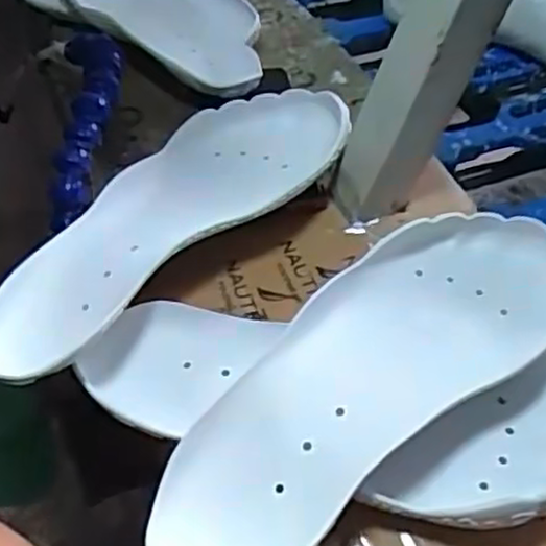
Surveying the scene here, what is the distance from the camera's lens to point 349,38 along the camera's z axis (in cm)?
75.4

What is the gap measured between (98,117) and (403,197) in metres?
0.210

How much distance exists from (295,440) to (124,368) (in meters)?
0.110

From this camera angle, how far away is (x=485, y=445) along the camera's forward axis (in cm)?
40.1

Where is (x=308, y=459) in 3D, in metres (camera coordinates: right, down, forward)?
(0.017, 0.089, 0.367)

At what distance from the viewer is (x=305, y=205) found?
51.6 centimetres

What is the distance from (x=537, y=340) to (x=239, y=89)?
291 millimetres

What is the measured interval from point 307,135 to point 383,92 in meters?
0.068

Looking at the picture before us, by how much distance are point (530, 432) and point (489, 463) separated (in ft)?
0.092

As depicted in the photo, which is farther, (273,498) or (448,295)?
(448,295)

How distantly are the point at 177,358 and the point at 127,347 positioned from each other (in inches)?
1.21

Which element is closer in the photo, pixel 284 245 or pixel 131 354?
pixel 131 354

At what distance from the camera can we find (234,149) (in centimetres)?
53.6

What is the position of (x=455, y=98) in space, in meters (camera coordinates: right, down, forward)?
(0.112, -0.107, 0.461)

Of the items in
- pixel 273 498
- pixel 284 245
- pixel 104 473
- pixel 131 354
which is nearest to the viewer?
pixel 273 498

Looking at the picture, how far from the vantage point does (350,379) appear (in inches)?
15.43

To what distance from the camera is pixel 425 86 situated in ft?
1.486

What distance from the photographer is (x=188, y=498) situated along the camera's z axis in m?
0.349

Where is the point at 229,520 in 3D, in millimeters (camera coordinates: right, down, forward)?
(-20, 110, 343)

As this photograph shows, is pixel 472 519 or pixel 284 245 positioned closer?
pixel 472 519

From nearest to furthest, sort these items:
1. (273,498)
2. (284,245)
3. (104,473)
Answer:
(273,498) → (284,245) → (104,473)

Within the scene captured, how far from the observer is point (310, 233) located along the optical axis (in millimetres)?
507

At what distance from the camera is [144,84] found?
61.0cm
